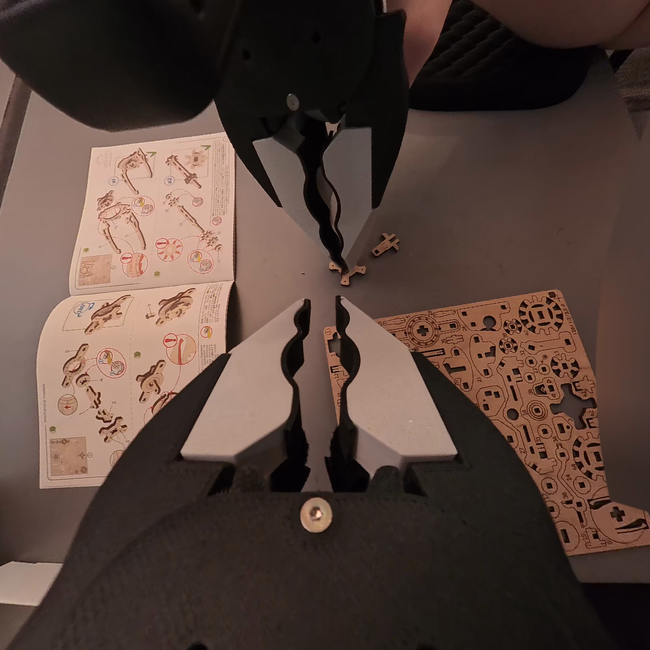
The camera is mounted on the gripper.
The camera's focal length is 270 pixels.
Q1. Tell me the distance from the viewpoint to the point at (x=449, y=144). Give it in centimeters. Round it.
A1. 24

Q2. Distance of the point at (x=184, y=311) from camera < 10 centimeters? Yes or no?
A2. no

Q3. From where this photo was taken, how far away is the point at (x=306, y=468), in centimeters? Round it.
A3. 19

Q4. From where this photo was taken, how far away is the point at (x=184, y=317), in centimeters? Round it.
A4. 20

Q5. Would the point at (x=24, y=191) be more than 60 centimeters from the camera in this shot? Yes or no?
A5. no

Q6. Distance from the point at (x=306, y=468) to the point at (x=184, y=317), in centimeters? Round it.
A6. 14

